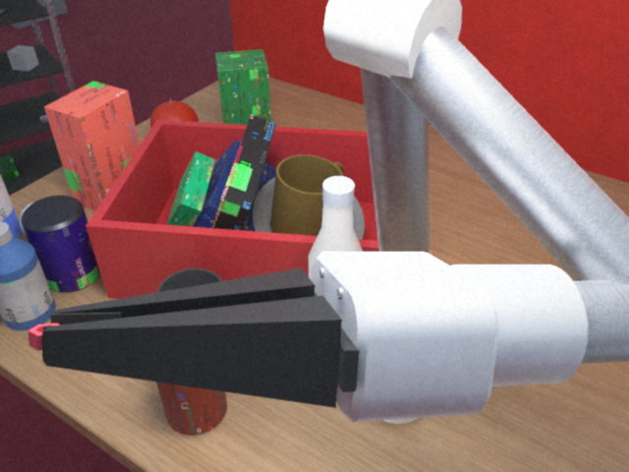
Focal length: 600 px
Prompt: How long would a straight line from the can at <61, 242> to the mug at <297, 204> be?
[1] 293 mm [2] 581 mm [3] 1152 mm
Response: [1] 293 mm

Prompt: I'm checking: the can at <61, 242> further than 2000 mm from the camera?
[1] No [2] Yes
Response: [1] No

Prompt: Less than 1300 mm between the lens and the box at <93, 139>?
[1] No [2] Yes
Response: [2] Yes

